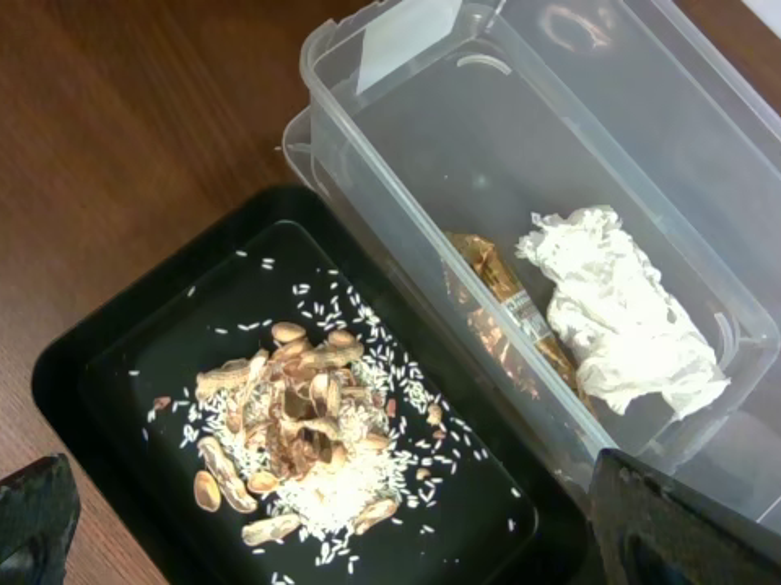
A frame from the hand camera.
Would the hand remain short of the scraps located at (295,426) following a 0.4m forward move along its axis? no
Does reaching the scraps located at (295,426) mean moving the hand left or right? Left, as far as I can tell.
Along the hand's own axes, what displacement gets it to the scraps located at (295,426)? Move 0.025m to the left, 0.130m down and 0.169m forward.
